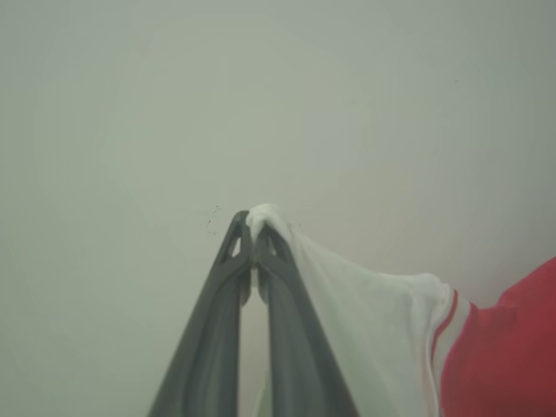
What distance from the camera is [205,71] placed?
1.081 ft

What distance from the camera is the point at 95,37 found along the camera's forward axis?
1.010 ft

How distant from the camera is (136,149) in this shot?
1.080 feet

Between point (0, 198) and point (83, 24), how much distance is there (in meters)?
0.228

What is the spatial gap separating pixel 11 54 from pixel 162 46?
0.576ft

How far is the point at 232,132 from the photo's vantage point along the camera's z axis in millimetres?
345

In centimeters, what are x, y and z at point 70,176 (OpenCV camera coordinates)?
(-24.5, -3.8, 31.7)

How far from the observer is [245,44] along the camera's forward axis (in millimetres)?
338

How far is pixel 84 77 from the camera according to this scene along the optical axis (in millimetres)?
309

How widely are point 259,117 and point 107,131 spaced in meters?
0.182

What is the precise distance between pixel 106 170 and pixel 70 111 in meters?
0.079

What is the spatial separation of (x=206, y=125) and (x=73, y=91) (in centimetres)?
15.8

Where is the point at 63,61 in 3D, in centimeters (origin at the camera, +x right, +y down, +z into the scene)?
(-24.9, -17.1, 30.4)

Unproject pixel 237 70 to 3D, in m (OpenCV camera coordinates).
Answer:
(-0.048, -0.168, 0.335)

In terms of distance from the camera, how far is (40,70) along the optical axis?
0.301 m

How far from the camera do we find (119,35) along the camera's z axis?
313 millimetres

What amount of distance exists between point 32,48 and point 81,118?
10.0 cm

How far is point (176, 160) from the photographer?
0.337m
